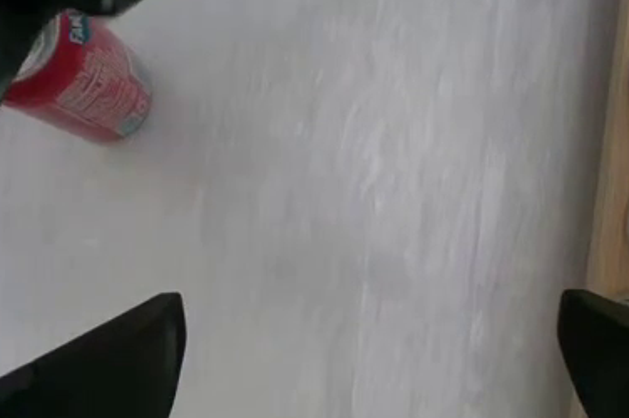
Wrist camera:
1. Does the end effector need a leftward or rightward shift to align with the can at (92, 82)?
left
2. What distance separates the can at (92, 82) from the camera? Roughly is fine. Don't use digits.
twenty-seven centimetres
3. Which vertical adjustment, up or down in the camera picture, aims the jaws straight at the can at (92, 82)?
up
